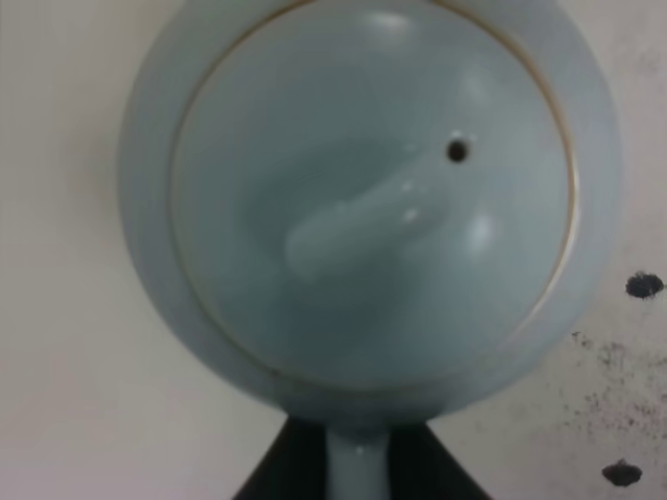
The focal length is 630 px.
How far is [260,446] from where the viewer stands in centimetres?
26.0

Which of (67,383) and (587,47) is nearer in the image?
(587,47)

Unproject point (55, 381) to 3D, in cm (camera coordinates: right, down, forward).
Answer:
(-13.4, 6.0, 30.1)

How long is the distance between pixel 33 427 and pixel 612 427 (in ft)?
0.857

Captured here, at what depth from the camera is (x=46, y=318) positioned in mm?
296

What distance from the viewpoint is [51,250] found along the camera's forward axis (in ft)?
0.944

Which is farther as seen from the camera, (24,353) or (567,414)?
(24,353)

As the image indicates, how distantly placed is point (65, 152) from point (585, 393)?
22.7cm

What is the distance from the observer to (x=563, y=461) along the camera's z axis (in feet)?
0.696

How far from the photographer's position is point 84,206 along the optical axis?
0.904ft

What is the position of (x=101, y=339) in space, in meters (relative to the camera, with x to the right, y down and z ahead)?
(-0.106, 0.038, 0.285)

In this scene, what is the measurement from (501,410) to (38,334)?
214mm

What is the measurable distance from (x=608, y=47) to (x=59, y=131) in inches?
8.54

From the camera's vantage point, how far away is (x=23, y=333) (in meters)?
0.303

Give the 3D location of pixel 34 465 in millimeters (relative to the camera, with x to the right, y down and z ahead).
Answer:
(-151, 104, 315)

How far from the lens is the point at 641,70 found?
0.605 feet

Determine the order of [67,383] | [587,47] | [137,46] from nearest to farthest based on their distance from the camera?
[587,47] → [137,46] → [67,383]

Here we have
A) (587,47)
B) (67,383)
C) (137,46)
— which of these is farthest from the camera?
(67,383)

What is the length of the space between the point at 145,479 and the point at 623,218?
22.8cm

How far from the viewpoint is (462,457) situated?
0.226m

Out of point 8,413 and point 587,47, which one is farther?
point 8,413

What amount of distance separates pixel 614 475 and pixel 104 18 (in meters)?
0.252

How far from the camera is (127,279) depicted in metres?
0.272
